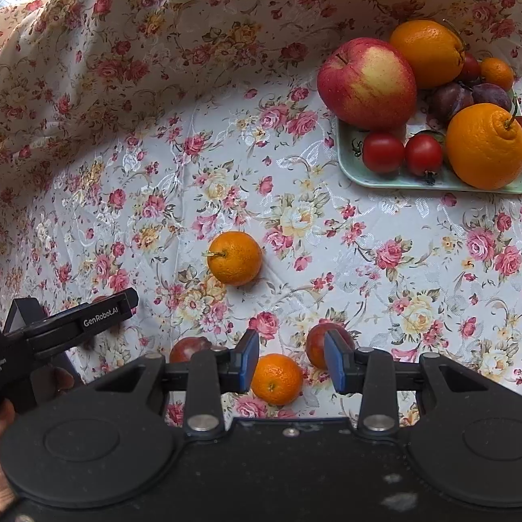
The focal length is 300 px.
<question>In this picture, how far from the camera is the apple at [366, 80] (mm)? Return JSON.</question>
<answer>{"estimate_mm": 168}</answer>
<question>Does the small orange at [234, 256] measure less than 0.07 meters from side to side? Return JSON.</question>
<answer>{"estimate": true}</answer>
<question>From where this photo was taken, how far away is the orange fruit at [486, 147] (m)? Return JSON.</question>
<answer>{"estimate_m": 0.163}</answer>
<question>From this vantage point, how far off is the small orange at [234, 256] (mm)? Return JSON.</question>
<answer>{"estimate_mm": 216}</answer>
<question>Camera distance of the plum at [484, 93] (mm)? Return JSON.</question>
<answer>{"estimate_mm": 190}</answer>
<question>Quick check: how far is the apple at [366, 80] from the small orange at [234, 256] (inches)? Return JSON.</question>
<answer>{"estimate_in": 6.1}</answer>
